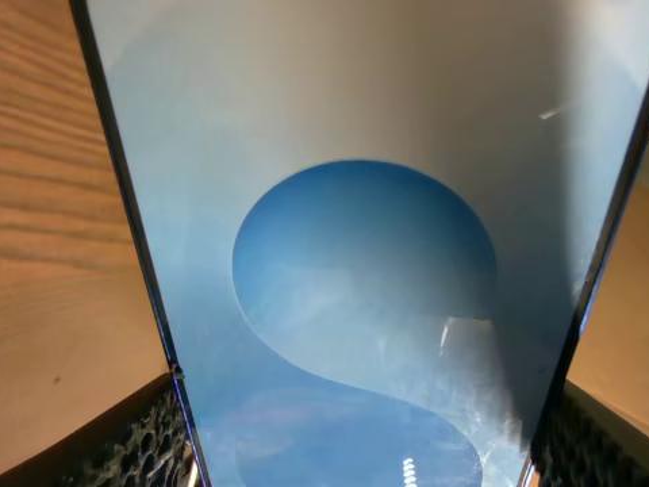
how far the phone from gripper fingers
=> Approximately 5.7 cm.
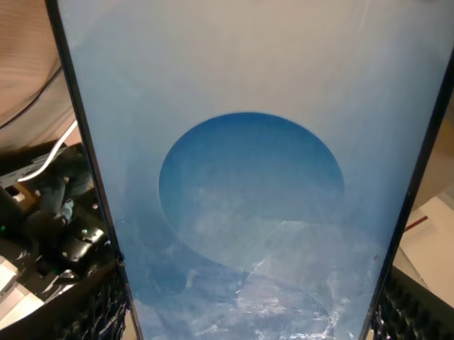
how far the phone from gripper fingers
=> Approximately 5.7 cm.
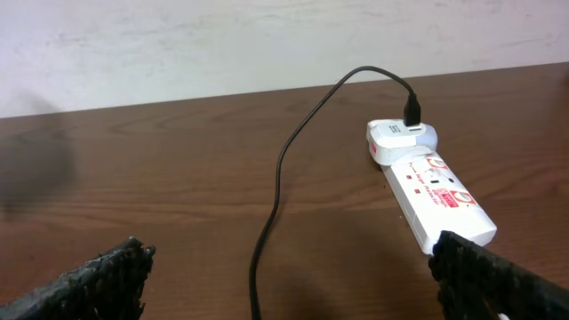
how far the white adapter seen at (441, 208) from gripper fingers
=> Approximately 22.6 cm.
